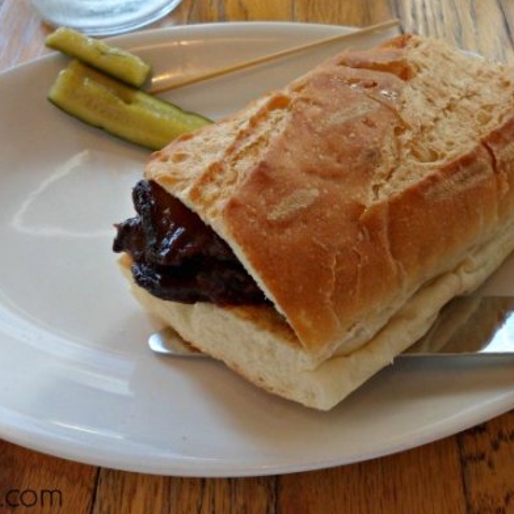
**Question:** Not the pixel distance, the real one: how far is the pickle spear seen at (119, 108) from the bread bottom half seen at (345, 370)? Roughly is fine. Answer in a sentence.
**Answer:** That's roughly 6 inches.

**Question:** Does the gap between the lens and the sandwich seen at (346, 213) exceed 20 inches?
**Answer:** No.

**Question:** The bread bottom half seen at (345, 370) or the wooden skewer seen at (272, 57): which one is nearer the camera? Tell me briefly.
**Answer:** The bread bottom half, I think.

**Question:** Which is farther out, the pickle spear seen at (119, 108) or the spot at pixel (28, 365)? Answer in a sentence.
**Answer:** The pickle spear seen at (119, 108) is more distant.

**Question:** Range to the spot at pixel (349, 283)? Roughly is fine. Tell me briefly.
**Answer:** 10 inches from the camera.

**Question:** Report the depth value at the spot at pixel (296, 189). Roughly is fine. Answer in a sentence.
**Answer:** That's 10 inches.

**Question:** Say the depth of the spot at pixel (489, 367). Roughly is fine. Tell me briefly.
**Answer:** Roughly 10 inches from the viewpoint.

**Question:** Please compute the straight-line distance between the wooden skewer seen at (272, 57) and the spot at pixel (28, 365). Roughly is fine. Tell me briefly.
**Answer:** Around 6 inches, point to point.

